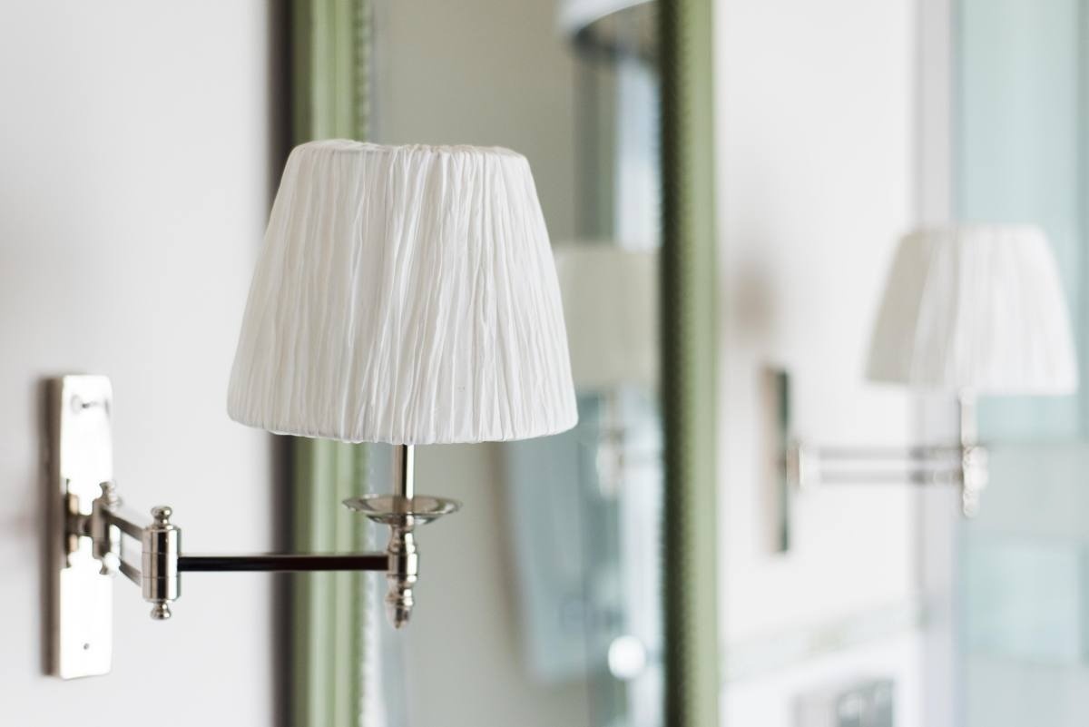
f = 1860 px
est. length of the wall lamp @ (339,362): 33.6cm
the lamp shade top rim @ (408,148) vs the wall mounting plate @ (63,513) (larger): the wall mounting plate
width of the wall lamp @ (339,362): 16.5cm
